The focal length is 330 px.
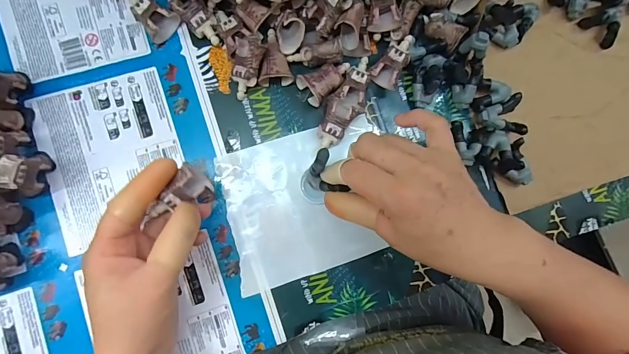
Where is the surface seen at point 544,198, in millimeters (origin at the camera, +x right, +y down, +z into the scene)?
(216, 21, 319)

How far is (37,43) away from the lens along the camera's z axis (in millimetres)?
280

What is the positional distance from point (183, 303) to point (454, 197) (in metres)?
0.228

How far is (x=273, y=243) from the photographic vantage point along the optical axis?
29.1 cm

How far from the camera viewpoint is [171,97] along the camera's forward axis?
289 millimetres

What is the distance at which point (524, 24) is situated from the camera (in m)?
0.327

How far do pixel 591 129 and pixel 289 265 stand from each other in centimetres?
31.9

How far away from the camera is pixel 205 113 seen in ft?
0.959

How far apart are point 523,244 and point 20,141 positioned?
372 millimetres

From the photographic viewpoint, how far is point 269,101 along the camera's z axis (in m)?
0.301

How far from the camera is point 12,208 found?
25.1 centimetres

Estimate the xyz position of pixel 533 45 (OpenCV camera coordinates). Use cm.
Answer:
(22.3, -13.3, 34.5)

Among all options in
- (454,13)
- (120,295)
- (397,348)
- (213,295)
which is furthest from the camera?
(454,13)

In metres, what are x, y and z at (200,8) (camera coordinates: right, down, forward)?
(-0.097, -0.142, 0.282)

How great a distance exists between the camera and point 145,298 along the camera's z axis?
0.207 metres

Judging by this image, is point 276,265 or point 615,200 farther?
point 615,200

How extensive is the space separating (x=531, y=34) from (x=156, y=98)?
37.2 cm

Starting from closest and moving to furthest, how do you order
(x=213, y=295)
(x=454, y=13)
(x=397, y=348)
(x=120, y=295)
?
(x=120, y=295) < (x=397, y=348) < (x=213, y=295) < (x=454, y=13)

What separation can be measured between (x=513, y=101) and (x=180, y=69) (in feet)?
1.006

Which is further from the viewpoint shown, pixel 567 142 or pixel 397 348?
pixel 567 142

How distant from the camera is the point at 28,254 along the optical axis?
10.44 inches

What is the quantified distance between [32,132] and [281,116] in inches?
8.13

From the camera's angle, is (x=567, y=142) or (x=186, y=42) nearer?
(x=186, y=42)
